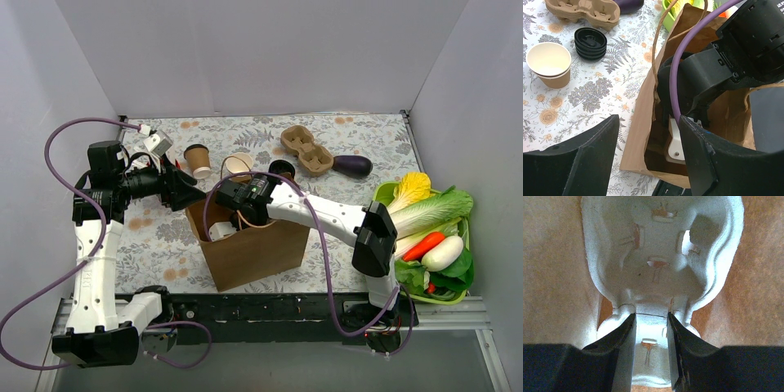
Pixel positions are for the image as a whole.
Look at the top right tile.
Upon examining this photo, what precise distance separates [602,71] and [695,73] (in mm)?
409

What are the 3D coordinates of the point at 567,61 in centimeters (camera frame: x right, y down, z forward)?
(-19.2, -8.9, 36.6)

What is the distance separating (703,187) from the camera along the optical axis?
84mm

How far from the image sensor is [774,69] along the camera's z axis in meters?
0.152

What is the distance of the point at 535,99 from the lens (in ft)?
1.337

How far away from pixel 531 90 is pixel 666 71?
0.412 meters

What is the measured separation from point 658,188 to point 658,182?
0.052ft

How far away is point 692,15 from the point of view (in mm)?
268

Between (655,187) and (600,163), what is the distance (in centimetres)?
38.9

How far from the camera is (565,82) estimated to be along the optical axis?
0.416m

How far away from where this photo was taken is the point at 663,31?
654mm

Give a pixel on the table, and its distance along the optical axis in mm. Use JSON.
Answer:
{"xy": [597, 90], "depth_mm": 471}

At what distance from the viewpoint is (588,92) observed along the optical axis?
18.11 inches

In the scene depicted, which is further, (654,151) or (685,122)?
(654,151)

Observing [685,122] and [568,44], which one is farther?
[568,44]

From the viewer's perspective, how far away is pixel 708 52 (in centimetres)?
16.1

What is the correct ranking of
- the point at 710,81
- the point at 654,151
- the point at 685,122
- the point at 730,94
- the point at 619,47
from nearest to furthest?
the point at 685,122, the point at 710,81, the point at 730,94, the point at 654,151, the point at 619,47

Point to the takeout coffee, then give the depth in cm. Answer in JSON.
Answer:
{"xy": [549, 61], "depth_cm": 35.1}

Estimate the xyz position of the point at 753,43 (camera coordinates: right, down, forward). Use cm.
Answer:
(10.2, -5.6, 15.6)
